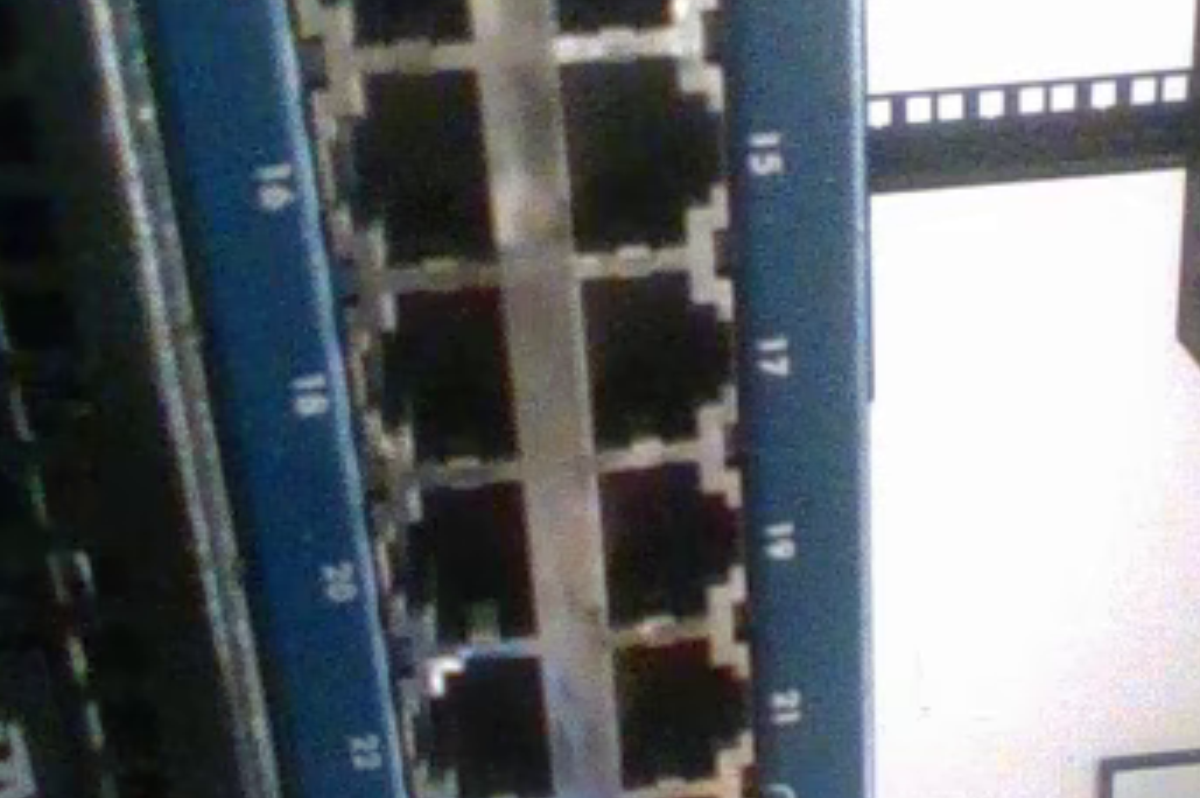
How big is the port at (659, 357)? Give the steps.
Actual size ~ 1.2 cm
Opposite edges: (651, 279), (668, 439)
Size in the image = sqrt((668 - 651)**2 + (439 - 279)**2) = 161 px
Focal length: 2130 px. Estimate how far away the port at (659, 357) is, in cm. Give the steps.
Distance from the camera = focal length * actual size / size in the image = 2130 * 1.2 / 161 = 15.9 cm
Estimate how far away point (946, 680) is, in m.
5.305
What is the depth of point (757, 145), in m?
0.142
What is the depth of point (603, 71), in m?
0.139
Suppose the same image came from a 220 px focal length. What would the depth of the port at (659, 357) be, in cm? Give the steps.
Distance from the camera = focal length * actual size / size in the image = 220 * 1.2 / 161 = 1.6 cm
